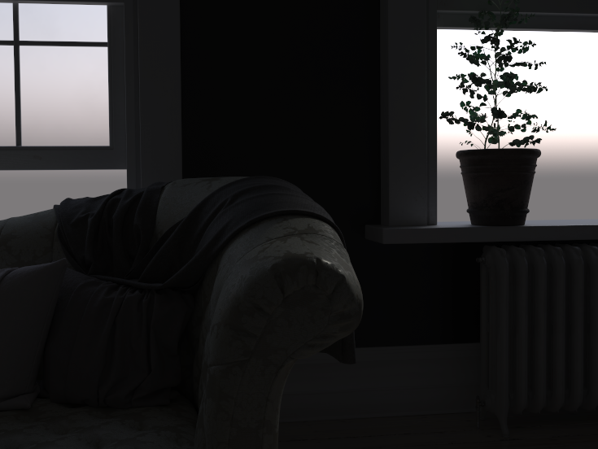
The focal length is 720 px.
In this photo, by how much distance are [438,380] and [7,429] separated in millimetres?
2155

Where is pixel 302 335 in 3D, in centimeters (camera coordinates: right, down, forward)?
(1, 26, 168)

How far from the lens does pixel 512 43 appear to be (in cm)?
325

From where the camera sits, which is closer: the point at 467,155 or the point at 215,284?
the point at 215,284

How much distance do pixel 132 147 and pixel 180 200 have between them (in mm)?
805

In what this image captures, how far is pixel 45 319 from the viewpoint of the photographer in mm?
2207

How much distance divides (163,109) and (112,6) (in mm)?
513

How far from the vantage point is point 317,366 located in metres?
3.41

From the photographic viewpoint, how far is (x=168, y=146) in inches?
123

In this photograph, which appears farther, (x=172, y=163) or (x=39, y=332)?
(x=172, y=163)

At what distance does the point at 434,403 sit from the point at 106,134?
6.51 ft

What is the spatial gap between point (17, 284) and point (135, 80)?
1251mm

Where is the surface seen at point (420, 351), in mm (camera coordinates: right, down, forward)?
(581, 611, 3496)

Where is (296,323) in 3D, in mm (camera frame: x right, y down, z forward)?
(-6, 229, 1679)

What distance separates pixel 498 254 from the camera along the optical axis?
3.19m

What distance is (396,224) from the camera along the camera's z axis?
3.31m

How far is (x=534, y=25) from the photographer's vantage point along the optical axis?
11.3ft

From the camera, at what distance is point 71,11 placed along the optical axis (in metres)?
3.12

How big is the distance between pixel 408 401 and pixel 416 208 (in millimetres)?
926

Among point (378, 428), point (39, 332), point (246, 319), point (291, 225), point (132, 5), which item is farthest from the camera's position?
point (378, 428)

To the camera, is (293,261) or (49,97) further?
(49,97)

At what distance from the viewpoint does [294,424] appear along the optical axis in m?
3.35

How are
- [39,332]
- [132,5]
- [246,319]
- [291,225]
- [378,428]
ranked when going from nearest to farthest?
[246,319] < [291,225] < [39,332] < [132,5] < [378,428]
